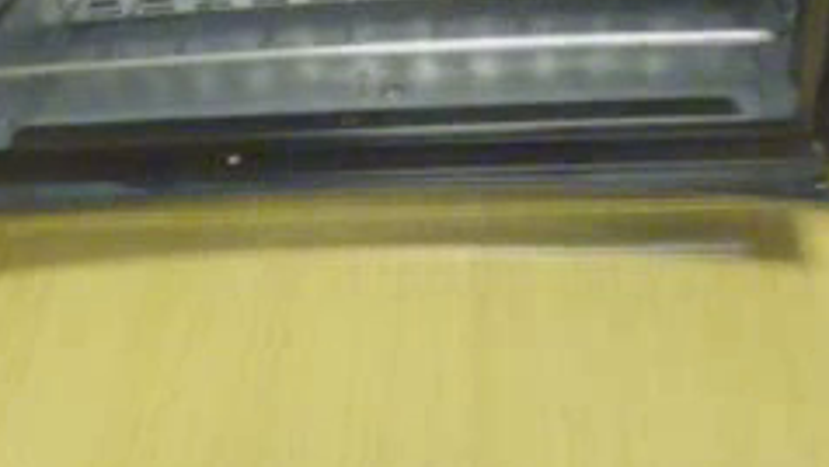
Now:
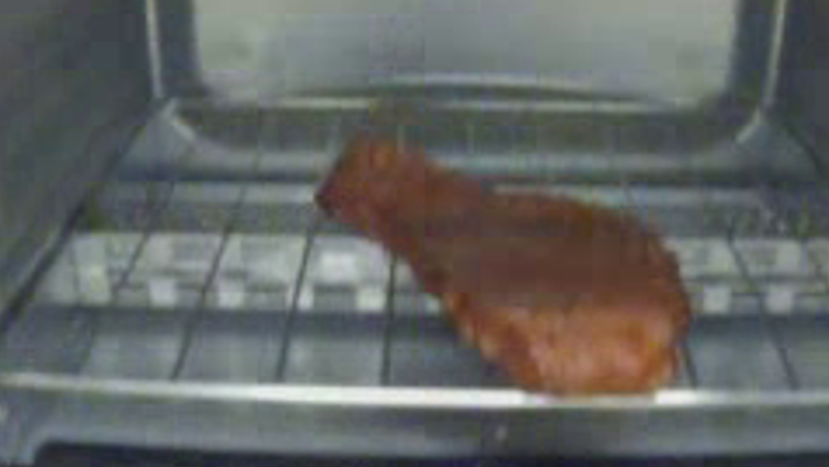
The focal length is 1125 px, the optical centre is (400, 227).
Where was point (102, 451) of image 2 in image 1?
[64, 131]
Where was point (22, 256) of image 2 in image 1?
out of view
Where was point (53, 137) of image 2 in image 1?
out of view
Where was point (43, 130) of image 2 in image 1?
out of view
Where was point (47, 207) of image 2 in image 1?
out of view
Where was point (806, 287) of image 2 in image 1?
out of view
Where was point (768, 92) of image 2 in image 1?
out of view
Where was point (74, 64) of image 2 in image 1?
out of view
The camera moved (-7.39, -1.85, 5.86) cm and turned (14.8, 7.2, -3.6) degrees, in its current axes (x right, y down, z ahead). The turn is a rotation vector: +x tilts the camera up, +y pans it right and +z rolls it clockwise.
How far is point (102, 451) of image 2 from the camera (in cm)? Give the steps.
Same point in image 1: (64, 131)
Lens distortion: too large to triangulate
Depth ≈ 25.8 cm
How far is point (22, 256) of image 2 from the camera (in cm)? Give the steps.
Same point in image 1: out of view, so can't triangulate
Depth ≈ 28.4 cm
